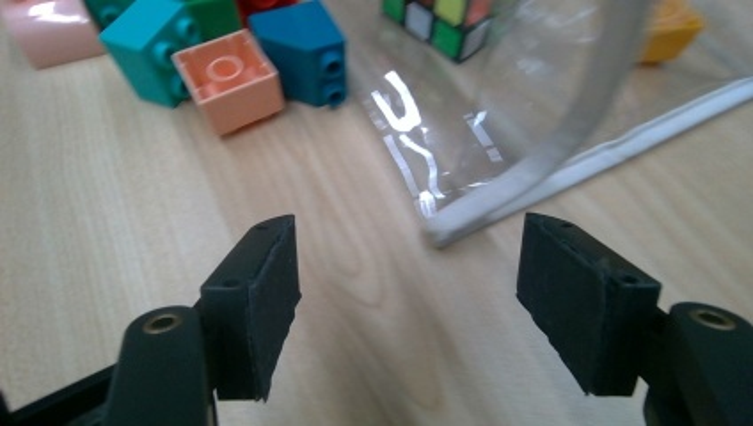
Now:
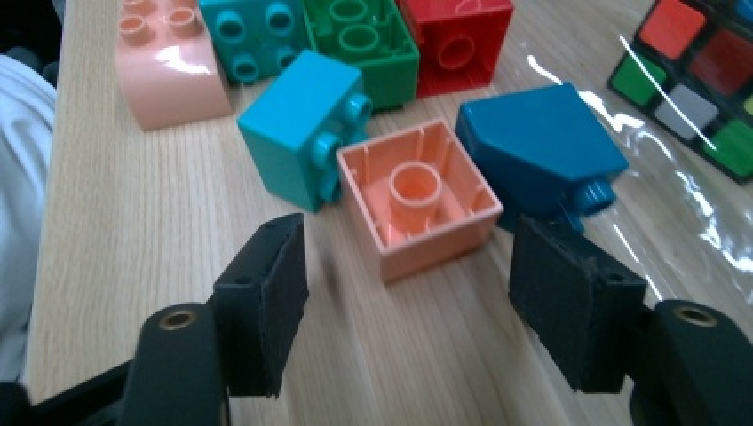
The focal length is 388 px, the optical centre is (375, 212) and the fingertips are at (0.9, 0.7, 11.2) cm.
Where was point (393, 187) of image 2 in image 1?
[212, 71]
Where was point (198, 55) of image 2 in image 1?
[72, 7]
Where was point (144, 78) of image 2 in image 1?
[31, 27]
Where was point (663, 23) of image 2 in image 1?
out of view
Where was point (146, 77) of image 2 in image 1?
[32, 26]
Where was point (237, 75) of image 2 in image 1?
[106, 22]
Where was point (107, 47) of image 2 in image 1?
out of view
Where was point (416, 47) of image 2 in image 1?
out of view
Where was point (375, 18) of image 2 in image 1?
out of view
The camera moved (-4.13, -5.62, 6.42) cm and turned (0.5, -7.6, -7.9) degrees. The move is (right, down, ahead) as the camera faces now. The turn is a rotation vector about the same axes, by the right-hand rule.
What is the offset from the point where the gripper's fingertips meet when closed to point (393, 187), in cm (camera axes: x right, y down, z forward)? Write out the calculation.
In image 1: (212, 71)
Lens distortion: small
With the camera's turn undone = (212, 71) rotated by (-0.5, 7.6, 7.9) degrees = (289, 64)
Parallax in y = 64 - 187 = -123 px
Pixels from centre = 64 - 212 = -148 px
Depth = (focal length · move down - pixels from centre · move ahead) / parallax = (388 · (-5.62) - (-148) · 6.42) / (-123) = (-2180.56 - (-950.16)) / (-123) = -1230.4 / (-123) = 10.0 cm
Right of the camera = (x - centre x) · depth / focal length = (393 - 375) · 10.0 / 388 = 0.5 cm
Down from the camera = (y - centre y) · depth / focal length = (187 - 212) · 10.0 / 388 = -0.6 cm
Offset = (right, down, depth) - fingertips = (0.5, -0.6, 10.0) - (0.9, 0.7, 11.2) = (-0.4, -1.3, -1.2) cm
Between the fingers? maybe
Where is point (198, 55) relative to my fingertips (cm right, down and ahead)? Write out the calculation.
In image 1: (72, 7)
Lens distortion: small
With the camera's turn undone = (72, 7) rotated by (-0.5, 7.6, 7.9) degrees = (175, -5)
Parallax in y = -5 - 55 = -60 px
Pixels from centre = -5 - 212 = -217 px
Depth = (focal length · move down - pixels from centre · move ahead) / parallax = (388 · (-5.62) - (-217) · 6.42) / (-60) = (-2180.56 - (-1393.14)) / (-60) = -787.42 / (-60) = 13.1 cm
Right of the camera = (x - centre x) · depth / focal length = (198 - 375) · 13.1 / 388 = -6.0 cm
Down from the camera = (y - centre y) · depth / focal length = (55 - 212) · 13.1 / 388 = -5.3 cm
Offset = (right, down, depth) - fingertips = (-6.0, -5.3, 13.1) - (0.9, 0.7, 11.2) = (-6.9, -6.0, 1.9) cm
Between the fingers? no
